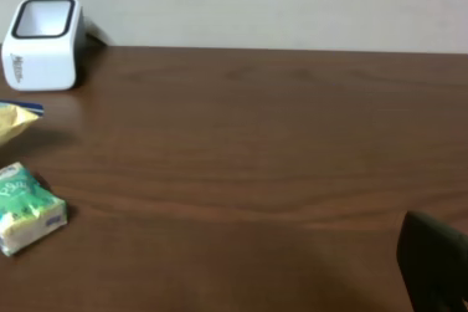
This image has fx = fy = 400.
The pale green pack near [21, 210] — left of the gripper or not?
yes

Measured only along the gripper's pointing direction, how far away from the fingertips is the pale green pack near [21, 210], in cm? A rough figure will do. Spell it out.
sixteen centimetres

